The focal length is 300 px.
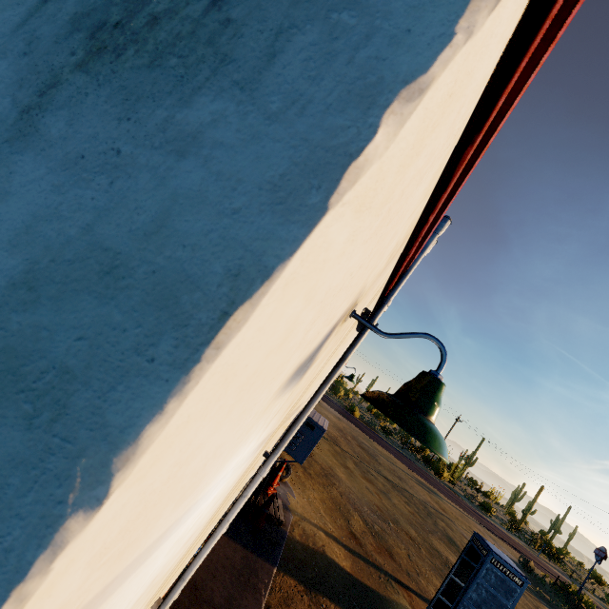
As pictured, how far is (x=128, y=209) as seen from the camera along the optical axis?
0.45 metres

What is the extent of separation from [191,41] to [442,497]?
35132mm

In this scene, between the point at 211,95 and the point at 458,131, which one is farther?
the point at 458,131

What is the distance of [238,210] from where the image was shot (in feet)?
1.41

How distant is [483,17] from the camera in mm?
466

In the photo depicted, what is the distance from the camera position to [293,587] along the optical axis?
6066 mm

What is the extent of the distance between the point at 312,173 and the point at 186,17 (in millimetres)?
388

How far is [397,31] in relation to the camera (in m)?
0.46

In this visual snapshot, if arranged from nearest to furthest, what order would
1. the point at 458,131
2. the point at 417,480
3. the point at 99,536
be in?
the point at 99,536, the point at 458,131, the point at 417,480

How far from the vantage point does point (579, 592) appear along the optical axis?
22.9 m

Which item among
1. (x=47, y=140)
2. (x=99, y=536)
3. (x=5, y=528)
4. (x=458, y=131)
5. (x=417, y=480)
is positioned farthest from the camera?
(x=417, y=480)

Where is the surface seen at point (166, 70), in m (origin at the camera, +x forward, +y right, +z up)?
(0.50, -0.23, 0.38)

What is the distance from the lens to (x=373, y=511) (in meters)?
13.3

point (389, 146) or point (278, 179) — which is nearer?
point (278, 179)

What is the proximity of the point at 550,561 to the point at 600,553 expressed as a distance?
20711 millimetres

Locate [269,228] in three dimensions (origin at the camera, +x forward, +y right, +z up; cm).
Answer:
(42, -5, 10)

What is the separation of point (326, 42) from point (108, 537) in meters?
0.85

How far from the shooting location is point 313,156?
0.43 metres

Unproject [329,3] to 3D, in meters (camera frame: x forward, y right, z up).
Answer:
(0.49, 0.04, 0.49)

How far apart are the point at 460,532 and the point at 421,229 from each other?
25398 millimetres

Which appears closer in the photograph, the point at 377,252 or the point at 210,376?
the point at 210,376

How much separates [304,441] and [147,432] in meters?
3.91

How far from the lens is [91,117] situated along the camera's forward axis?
0.50 meters
